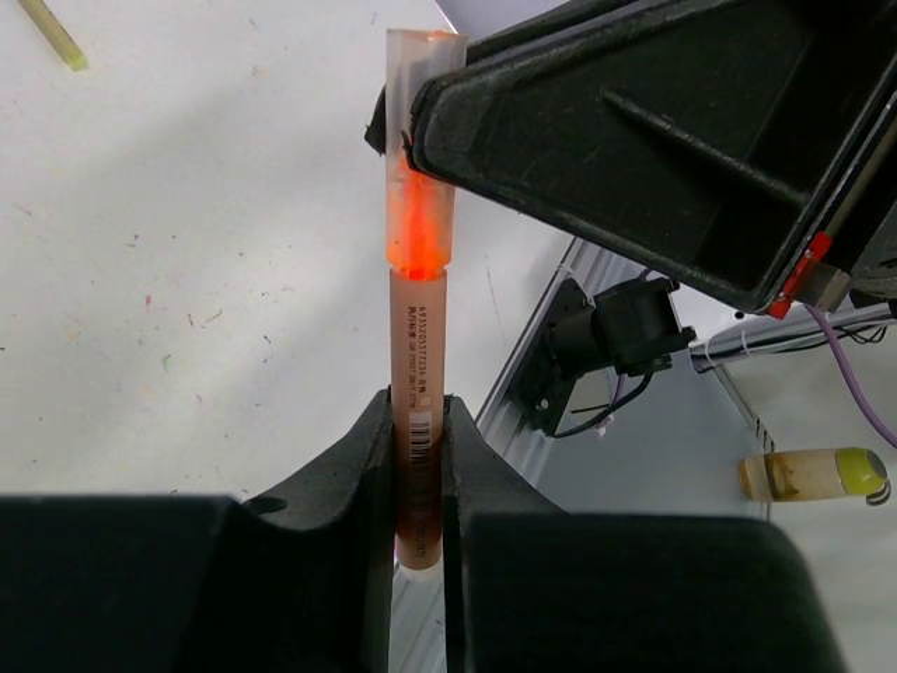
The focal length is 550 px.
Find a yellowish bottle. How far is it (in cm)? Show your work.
Pixel: (823, 473)
Edge pixels: (813, 499), (815, 450)
Apparent size = √((815 − 813)² + (499 − 450)²) = 49 px
True size ≈ 7.0 cm
Depth = focal length × true size ÷ apparent size = 550 × 7.0 ÷ 49 = 78.6 cm
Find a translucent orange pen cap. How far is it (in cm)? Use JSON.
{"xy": [418, 199], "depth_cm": 9.1}
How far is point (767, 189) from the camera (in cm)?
10.6
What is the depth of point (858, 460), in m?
0.736
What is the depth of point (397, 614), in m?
0.392
